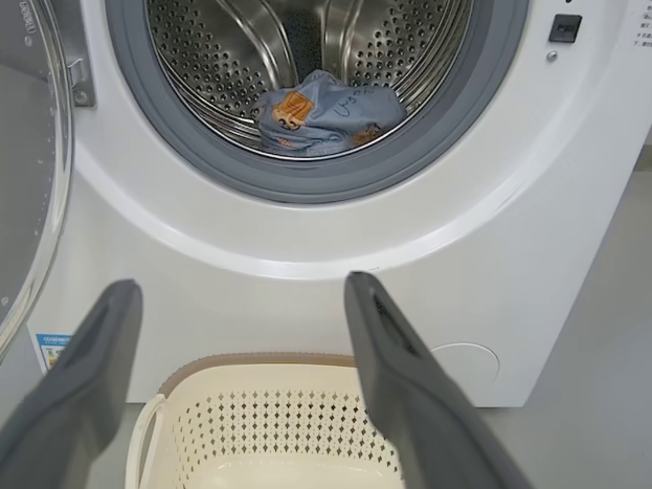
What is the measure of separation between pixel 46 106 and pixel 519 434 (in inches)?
24.78

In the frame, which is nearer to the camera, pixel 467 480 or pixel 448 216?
pixel 467 480

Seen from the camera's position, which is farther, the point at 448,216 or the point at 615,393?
the point at 615,393

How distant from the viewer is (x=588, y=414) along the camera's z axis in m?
0.700

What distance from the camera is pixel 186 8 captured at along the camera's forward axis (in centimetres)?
68.5

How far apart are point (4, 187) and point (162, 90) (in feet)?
0.555

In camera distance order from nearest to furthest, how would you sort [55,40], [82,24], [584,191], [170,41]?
1. [55,40]
2. [82,24]
3. [584,191]
4. [170,41]

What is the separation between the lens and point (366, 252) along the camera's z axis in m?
0.527

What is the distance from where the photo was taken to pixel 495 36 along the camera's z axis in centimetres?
41.6

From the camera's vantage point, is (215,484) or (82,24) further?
(215,484)

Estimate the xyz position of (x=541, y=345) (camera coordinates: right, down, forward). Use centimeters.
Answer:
(23.2, 10.8, 60.8)

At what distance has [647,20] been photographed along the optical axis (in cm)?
40.6

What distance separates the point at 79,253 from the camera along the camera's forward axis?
46.9cm

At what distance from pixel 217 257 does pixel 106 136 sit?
0.510 ft

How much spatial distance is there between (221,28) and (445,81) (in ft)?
1.248

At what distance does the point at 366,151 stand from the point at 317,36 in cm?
29.7

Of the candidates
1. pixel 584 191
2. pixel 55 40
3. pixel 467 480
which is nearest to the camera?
pixel 467 480

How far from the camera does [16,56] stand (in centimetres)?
24.3

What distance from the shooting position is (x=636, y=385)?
749 millimetres

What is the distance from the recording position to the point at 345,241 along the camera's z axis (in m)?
0.517

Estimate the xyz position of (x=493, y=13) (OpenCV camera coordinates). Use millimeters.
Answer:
(130, -180, 406)

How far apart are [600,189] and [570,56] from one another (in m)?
0.127

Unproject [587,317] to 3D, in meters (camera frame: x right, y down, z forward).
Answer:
(0.395, 0.110, 0.853)
